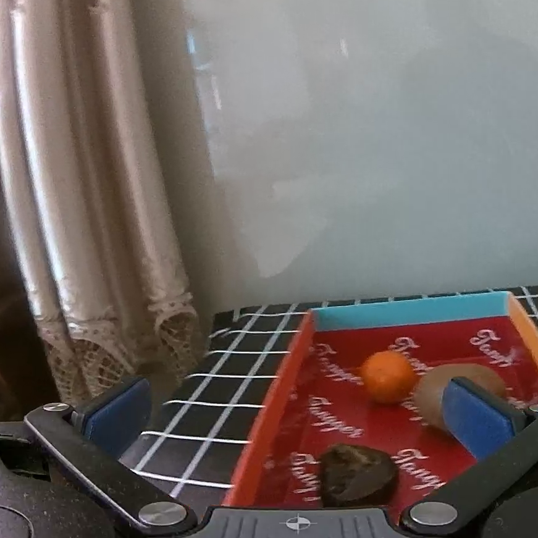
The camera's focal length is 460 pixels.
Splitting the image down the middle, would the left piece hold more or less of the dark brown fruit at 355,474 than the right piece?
less
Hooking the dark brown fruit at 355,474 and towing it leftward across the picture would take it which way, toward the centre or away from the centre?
toward the centre
